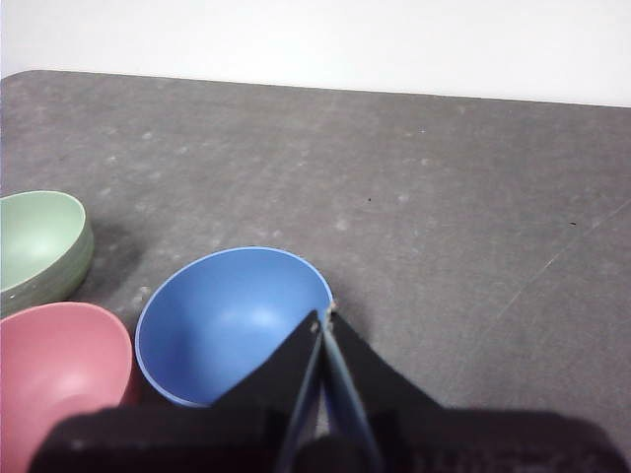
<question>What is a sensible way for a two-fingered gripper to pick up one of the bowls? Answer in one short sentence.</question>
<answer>Put one finger inside the bowl and one outside, then gently pinch the rim and lift.</answer>
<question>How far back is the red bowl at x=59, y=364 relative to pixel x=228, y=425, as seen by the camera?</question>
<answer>Approximately 33.1 centimetres</answer>
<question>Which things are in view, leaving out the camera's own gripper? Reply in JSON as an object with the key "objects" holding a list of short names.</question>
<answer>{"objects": ["green bowl", "pink bowl", "blue bowl", "dark grey tabletop"]}</answer>
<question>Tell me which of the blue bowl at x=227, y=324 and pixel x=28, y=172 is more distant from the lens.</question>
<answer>Pixel x=28, y=172</answer>
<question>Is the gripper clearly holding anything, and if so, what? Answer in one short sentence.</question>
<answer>No, the gripper isn't clearly holding anything, though its tips overlap the edge of the blue bowl in the view.</answer>
